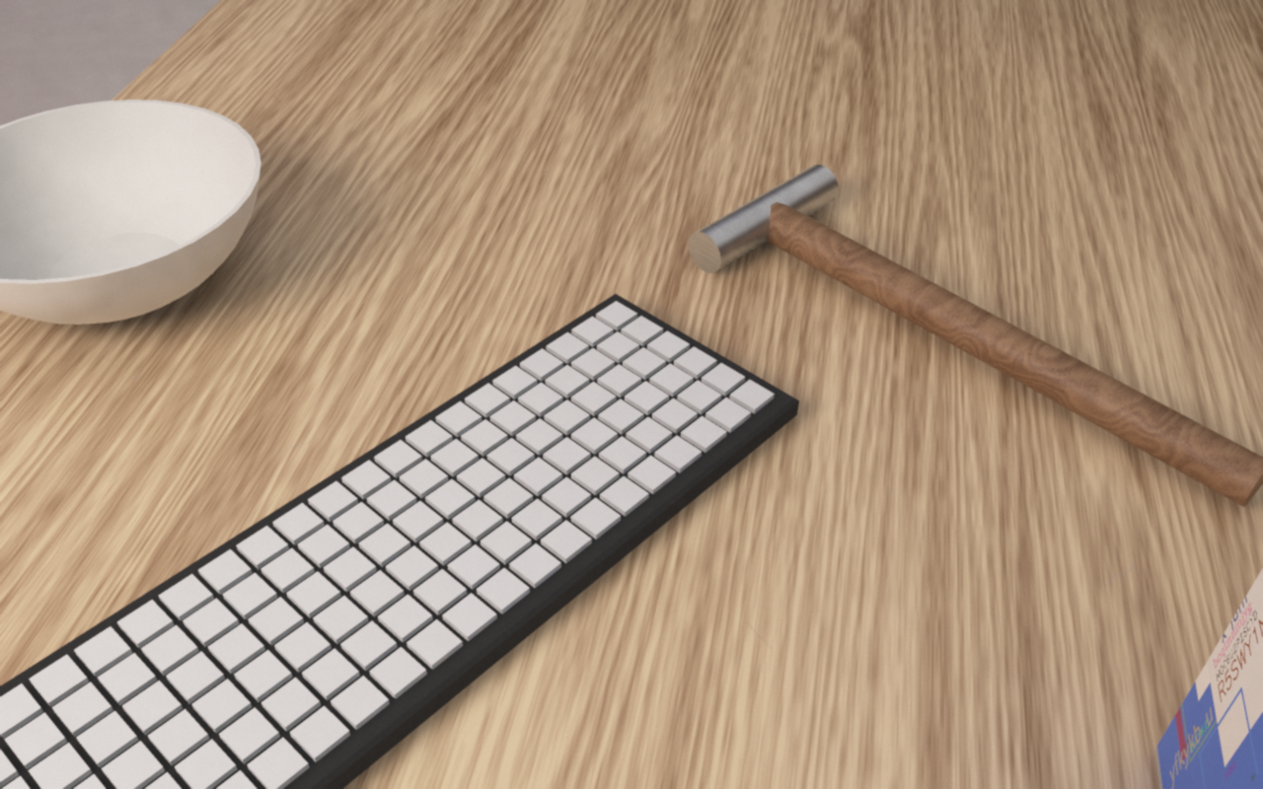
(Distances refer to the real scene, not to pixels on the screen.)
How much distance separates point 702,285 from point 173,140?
0.339 meters

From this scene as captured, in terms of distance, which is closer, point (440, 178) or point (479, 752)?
point (479, 752)

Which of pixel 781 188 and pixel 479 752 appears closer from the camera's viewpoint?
pixel 479 752

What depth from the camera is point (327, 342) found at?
644 mm

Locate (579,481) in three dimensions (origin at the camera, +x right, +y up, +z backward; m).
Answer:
(-0.024, -0.041, -0.547)

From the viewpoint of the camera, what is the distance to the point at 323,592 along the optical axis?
49.6cm

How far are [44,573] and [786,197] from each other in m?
0.453

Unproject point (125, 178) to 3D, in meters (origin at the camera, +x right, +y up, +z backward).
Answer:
(-0.314, 0.134, -0.722)

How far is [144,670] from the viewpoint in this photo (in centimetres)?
46.6

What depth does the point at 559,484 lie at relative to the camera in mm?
544

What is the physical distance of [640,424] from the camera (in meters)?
0.574

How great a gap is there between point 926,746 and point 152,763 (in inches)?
11.75

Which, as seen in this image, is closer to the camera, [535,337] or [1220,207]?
[535,337]

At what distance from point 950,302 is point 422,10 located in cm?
54.4

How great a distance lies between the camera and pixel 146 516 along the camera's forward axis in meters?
0.548

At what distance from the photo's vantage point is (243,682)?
462 mm

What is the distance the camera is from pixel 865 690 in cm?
48.3
